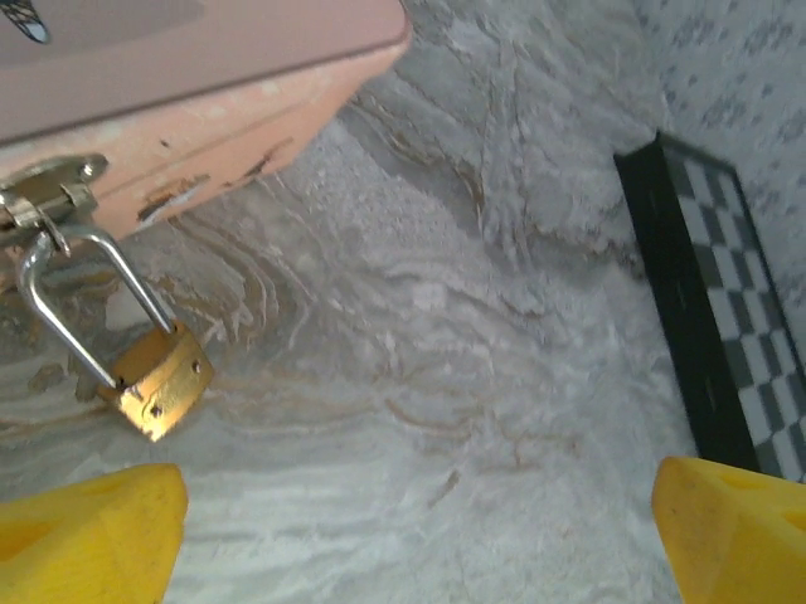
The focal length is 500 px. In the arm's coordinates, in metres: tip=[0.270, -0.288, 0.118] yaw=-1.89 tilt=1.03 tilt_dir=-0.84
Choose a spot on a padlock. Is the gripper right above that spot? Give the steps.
Padlock: at (158, 379)
Going straight down, the gripper lands at: (222, 494)
Error right in the image ≈ -0.032 m
Error up in the image ≈ 0.030 m
Image right, in the arm's axes = (cos(yaw), sin(yaw)) = (cos(-1.89), sin(-1.89)) = (-0.314, -0.949)
Image up, in the arm's axes = (-sin(yaw), cos(yaw)) = (0.949, -0.314)
Move = error right × image right + error up × image up = -0.032 × (-0.314, -0.949) + 0.030 × (0.949, -0.314) = (0.039, 0.021) m
Target = tip + move = (0.270, -0.288) + (0.039, 0.021) = (0.309, -0.267) m
Distance to move = √(0.039² + 0.021²) = 0.044 m
Lined up (within 0.02 m)? 0.044 ≥ 0.02, so no
